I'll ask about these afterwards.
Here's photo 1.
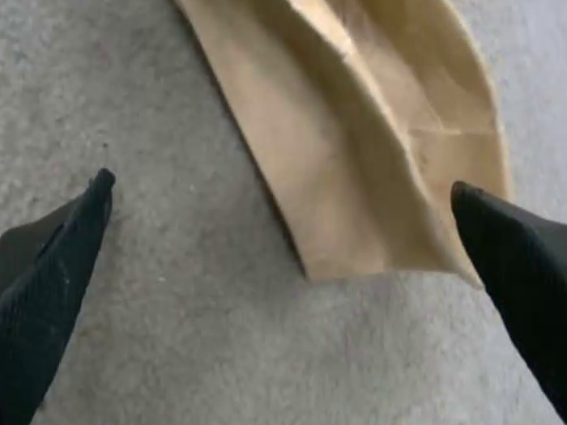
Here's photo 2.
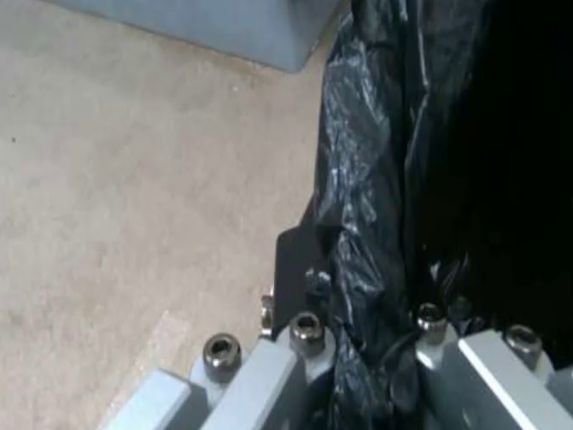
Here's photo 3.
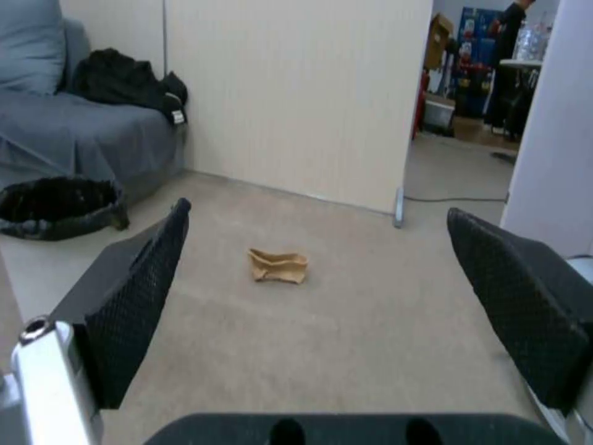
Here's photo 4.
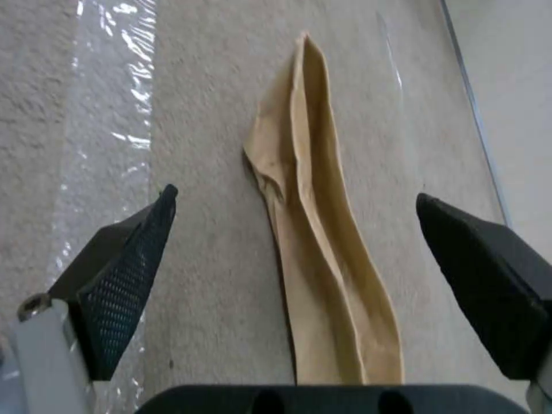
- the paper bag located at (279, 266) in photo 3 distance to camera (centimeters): 98.4
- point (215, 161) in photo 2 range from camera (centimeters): 66.3
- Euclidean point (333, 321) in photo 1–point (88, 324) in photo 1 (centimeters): 8.8
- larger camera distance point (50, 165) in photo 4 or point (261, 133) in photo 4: point (261, 133) in photo 4
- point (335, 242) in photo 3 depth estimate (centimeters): 126.5
